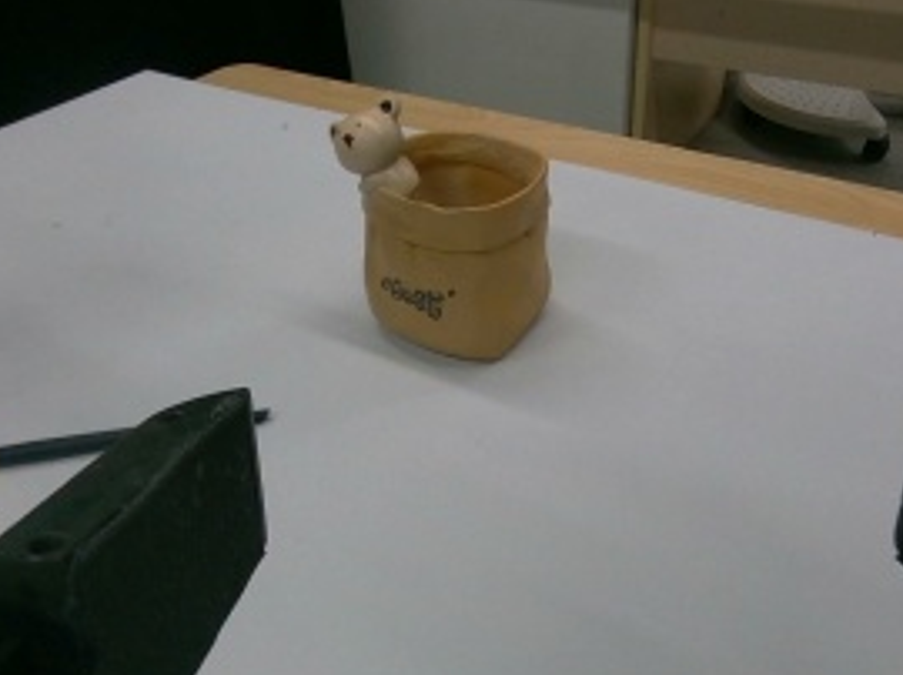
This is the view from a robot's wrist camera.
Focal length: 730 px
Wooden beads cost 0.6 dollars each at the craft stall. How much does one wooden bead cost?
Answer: 0.6 dollars
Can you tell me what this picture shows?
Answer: A tan pot with a small bear figure on its rim stands on a white-covered table, with a dark gripper finger in the lower left corner.
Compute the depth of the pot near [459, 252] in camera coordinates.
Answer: 28.3 centimetres
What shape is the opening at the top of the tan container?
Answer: The opening is roughly round.
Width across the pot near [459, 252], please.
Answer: 8.0 centimetres
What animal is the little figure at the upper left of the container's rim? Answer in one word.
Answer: Bear
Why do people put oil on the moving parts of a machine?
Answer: Oil reduces friction, so the parts move smoothly and wear out more slowly.
